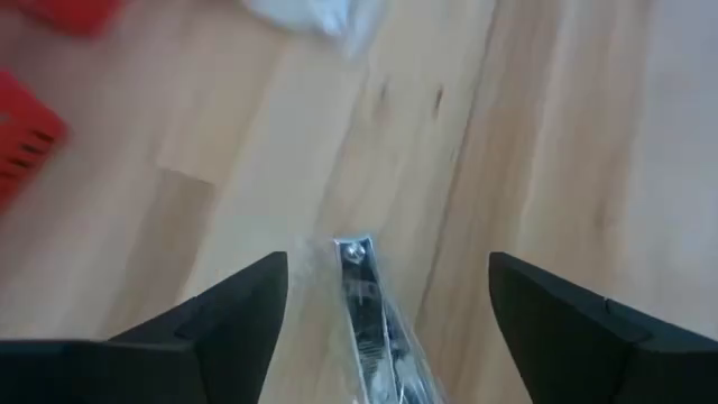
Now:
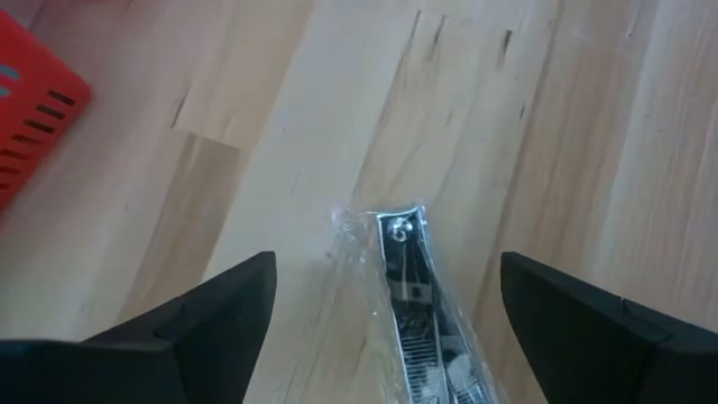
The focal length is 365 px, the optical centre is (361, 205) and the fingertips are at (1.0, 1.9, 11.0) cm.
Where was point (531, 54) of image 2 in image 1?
[458, 108]
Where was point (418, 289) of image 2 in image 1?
[370, 300]
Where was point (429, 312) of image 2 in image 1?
[379, 319]
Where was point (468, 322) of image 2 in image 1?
[411, 328]
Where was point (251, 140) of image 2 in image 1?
[223, 177]
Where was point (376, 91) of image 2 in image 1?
[333, 136]
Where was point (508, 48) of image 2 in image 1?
[441, 103]
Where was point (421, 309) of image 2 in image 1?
[373, 317]
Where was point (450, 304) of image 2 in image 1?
[397, 313]
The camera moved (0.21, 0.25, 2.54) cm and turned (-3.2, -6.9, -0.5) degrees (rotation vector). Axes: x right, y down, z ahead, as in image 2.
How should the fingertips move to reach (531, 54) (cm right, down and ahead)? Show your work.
Same point in image 1: (458, 108)
Lens distortion: small
With the camera's turn undone = (458, 108) rotated by (3.2, 6.9, 0.5) degrees = (510, 82)
Shift in y = 82 - 54 = 28 px
Pixels from centre = 82 - 205 = -123 px
Depth = (focal length * move down - pixels from centre * move ahead) / shift = (365 * 0.25 - (-123) * 2.54) / 28 = (91.25 - (-312.42)) / 28 = 403.67 / 28 = 14.4 cm
Right of the camera = (x - centre x) * depth / focal length = (531 - 361) * 14.4 / 365 = 6.7 cm
Down from the camera = (y - centre y) * depth / focal length = (54 - 205) * 14.4 / 365 = -6.0 cm
From the fingertips = (right, down, depth) - fingertips = (6.7, -6.0, 14.4) - (1.0, 1.9, 11.0) = (5.7, -7.9, 3.4) cm
Would closing now pinch that exact spot? no
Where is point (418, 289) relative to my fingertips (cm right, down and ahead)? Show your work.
Same point in image 1: (370, 300)
Lens distortion: small
With the camera's turn undone = (370, 300) rotated by (3.2, 6.9, 0.5) degrees = (413, 280)
Shift in y = 280 - 289 = -9 px, too small to triangulate
Depth ≈ 12.6 cm
Right of the camera = (x - centre x) * depth / focal length = (418 - 361) * 12.6 / 365 = 2.0 cm
Down from the camera = (y - centre y) * depth / focal length = (289 - 205) * 12.6 / 365 = 2.9 cm
From the fingertips = (right, down, depth) - fingertips = (2.0, 2.9, 12.6) - (1.0, 1.9, 11.0) = (1.0, 1.0, 1.6) cm
Would closing now pinch that exact spot? maybe
